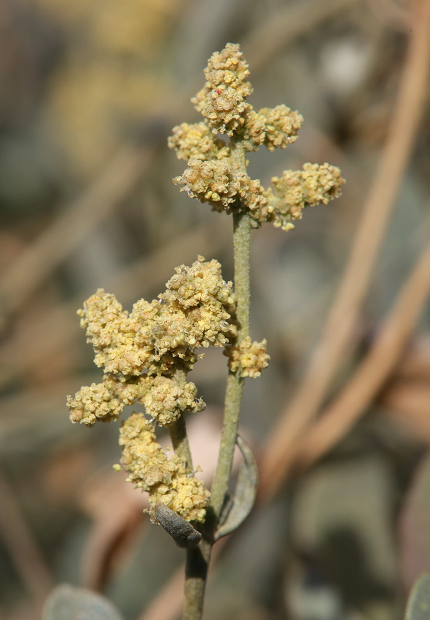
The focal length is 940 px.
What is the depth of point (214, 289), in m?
0.084
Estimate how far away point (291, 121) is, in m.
0.090
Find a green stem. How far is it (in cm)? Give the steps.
Location: (233, 378)
Endpoints: (218, 514), (245, 214)
Size in pixels = sqrt((245 - 218)^2 + (514 - 214)^2) = 301 px
Real size: about 2.8 cm
Distance = focal length * real size / size in pixels = 940 * 2.8 / 301 = 8.7 cm
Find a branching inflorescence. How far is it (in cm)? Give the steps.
Location: (250, 134)
Endpoints: (202, 90), (297, 218)
Size in pixels = sqrt((297 - 202)^2 + (218 - 90)^2) = 159 px
Real size: about 1.5 cm
Distance = focal length * real size / size in pixels = 940 * 1.5 / 159 = 8.9 cm
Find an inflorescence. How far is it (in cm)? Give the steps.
Location: (194, 289)
Endpoints: (127, 478), (238, 47)
Size in pixels = sqrt((238 - 127)^2 + (478 - 47)^2) = 445 px
Real size: about 4.1 cm
Distance = focal length * real size / size in pixels = 940 * 4.1 / 445 = 8.7 cm
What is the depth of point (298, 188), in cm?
9.0
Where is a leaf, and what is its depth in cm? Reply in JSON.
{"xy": [241, 491], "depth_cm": 9.4}
